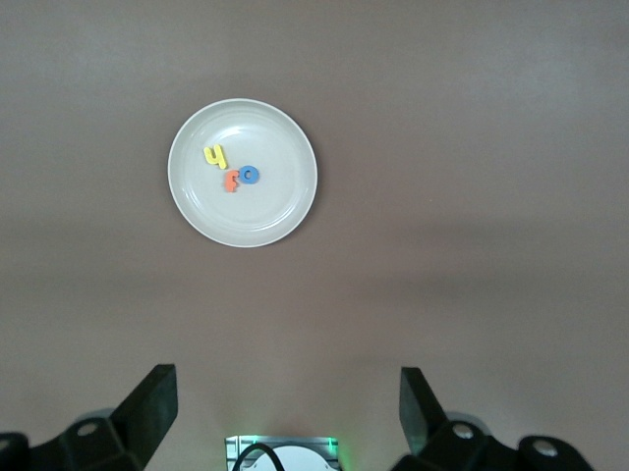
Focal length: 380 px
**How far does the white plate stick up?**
It's 0.021 m tall.

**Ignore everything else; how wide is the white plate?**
Approximately 0.199 m.

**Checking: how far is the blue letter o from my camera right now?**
Somewhere near 0.528 m.

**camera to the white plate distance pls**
The camera is 0.512 m from the white plate.

